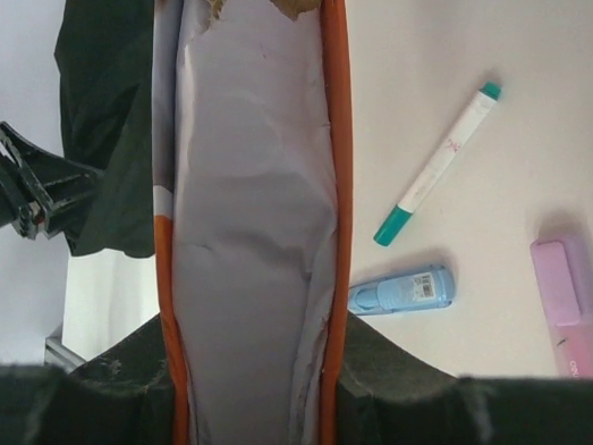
As the crow flies, the pink highlighter near 572,307 to the light blue correction tape near 403,290 is 96mm.
Seen from the camera, pixel 333,404 lies at a depth of 73mm.
Comparing how far the book near 248,204 and the light blue correction tape near 403,290 are from the camera, the farther is the light blue correction tape.
Pixel 378,191 lies at roughly 353mm from the camera.
In the comparison between the teal marker near 441,165 and pixel 303,344, the closer to the camera is pixel 303,344.
